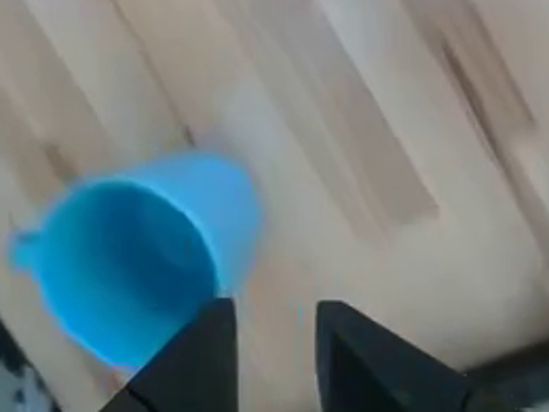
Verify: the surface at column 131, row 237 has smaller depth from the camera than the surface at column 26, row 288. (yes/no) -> yes
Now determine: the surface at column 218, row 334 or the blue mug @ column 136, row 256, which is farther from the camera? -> the blue mug @ column 136, row 256
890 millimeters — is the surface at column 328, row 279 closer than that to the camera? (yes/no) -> yes
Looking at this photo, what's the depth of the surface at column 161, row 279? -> 366 millimeters
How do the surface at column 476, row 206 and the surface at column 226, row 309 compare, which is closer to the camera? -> the surface at column 226, row 309
